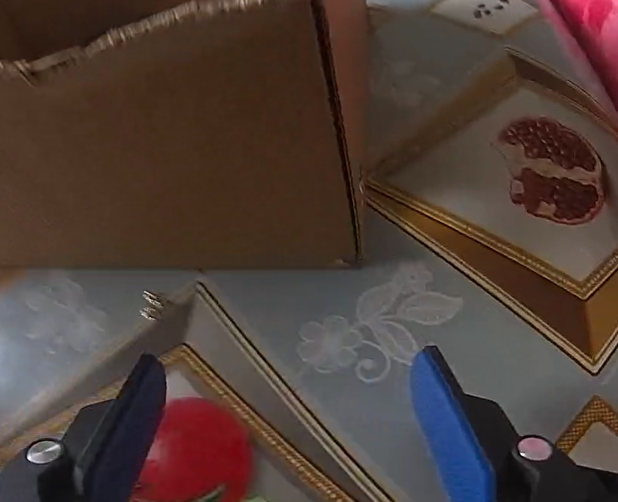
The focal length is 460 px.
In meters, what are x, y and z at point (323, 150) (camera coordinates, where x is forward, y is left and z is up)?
(0.125, -0.004, 0.028)

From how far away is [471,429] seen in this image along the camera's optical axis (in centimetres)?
8.3

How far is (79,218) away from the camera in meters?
0.163

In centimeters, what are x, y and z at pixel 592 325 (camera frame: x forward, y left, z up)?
(14.1, -10.1, -2.7)

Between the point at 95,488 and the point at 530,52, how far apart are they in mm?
276

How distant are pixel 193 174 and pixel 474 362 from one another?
0.110 m

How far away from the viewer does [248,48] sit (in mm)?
98

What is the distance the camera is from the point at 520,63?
22.2cm

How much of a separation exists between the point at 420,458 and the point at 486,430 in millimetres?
59

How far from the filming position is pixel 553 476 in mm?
67

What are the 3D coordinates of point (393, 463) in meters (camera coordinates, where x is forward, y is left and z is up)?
(0.134, -0.027, -0.067)

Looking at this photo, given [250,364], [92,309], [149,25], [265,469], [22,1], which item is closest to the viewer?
[149,25]

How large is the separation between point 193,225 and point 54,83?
0.234 ft

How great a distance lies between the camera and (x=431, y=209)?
7.24 inches

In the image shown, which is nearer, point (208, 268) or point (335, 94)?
point (335, 94)

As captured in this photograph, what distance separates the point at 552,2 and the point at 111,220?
0.384 m

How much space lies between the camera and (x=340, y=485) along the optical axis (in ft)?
0.436

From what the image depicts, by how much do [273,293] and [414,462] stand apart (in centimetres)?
8.2

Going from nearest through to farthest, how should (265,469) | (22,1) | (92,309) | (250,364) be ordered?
(265,469) → (250,364) → (92,309) → (22,1)

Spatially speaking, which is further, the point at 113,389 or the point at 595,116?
the point at 595,116

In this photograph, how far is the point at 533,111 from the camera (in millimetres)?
200

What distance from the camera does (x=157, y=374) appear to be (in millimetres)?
110

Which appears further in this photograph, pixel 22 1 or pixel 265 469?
pixel 22 1
